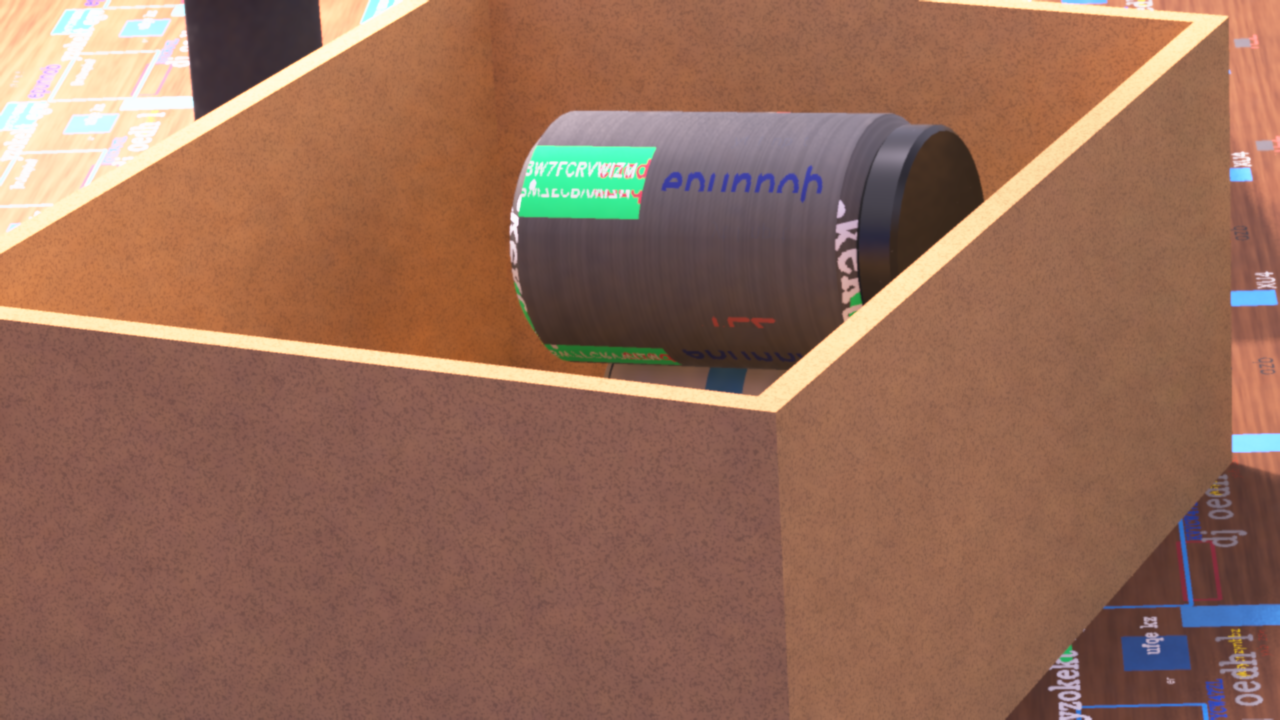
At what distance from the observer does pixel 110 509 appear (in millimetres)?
1395

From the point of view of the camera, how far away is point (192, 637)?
139.9 cm

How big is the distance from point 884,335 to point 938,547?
0.090m

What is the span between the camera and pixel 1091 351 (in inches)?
59.87

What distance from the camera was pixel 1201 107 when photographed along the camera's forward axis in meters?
1.600

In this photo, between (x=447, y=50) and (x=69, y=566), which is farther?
(x=447, y=50)

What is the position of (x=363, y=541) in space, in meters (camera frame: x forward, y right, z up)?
(1.359, -0.082, -0.054)

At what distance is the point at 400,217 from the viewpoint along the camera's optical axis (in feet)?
5.539

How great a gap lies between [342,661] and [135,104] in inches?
32.64

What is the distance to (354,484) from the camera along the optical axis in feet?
4.438

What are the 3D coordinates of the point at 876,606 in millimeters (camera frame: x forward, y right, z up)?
(1368, 71, -74)

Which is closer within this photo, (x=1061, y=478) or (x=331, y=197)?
(x=1061, y=478)

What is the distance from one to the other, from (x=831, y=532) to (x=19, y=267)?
295mm

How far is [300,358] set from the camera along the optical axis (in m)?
1.345

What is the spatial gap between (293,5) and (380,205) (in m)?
0.240

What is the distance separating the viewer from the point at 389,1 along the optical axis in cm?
230.7

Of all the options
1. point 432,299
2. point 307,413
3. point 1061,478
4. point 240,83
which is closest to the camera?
point 307,413

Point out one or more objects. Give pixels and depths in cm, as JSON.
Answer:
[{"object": "jar", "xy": [724, 229], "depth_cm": 153.6}]
